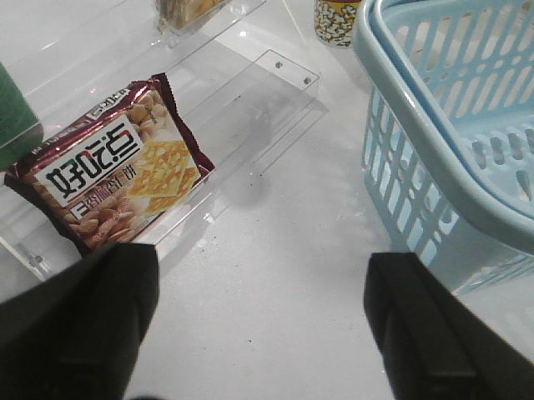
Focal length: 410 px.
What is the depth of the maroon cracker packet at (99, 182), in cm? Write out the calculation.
True size ≈ 13.6 cm
Edges: (49, 218), (184, 123)
Size in pixels = √((184 - 49)² + (218 - 123)²) = 165 px
Distance = focal length · true size / size in pixels = 410 · 13.6 / 165 = 33.8 cm
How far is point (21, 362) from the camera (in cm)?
6.6
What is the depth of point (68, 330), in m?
0.078
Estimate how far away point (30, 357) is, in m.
0.068
